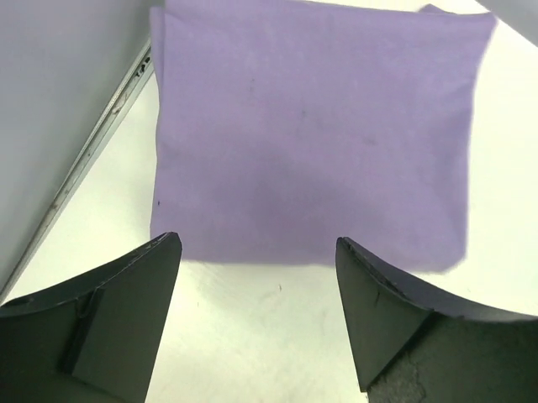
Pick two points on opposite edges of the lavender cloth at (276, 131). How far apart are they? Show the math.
True size ≈ 26.9 cm
Edges: (158, 127), (467, 140)
Size in pixels = √((467 - 158)² + (140 - 127)²) = 309 px
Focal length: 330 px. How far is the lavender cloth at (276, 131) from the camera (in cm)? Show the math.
Distance from the camera = focal length · true size / size in pixels = 330 · 26.9 / 309 = 28.7 cm
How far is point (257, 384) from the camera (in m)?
0.292
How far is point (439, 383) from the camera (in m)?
0.063
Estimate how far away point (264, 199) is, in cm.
28.5
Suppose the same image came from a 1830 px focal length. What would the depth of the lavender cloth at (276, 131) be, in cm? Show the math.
Distance from the camera = focal length · true size / size in pixels = 1830 · 26.9 / 309 = 159.3 cm
